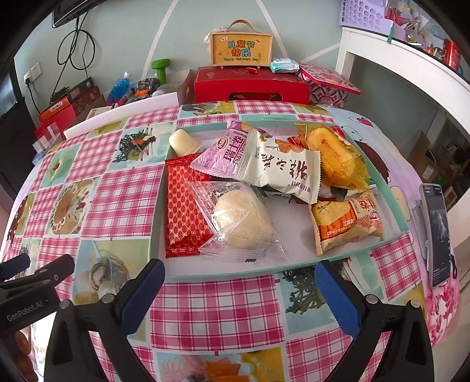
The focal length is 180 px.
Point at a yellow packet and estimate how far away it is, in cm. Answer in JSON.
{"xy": [343, 166], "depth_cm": 16.4}
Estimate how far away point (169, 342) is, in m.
0.124
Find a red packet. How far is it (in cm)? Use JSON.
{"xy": [186, 228], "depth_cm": 18.1}
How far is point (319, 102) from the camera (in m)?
0.511
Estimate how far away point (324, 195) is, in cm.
18.8
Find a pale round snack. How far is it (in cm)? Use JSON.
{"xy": [240, 206], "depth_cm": 15.0}
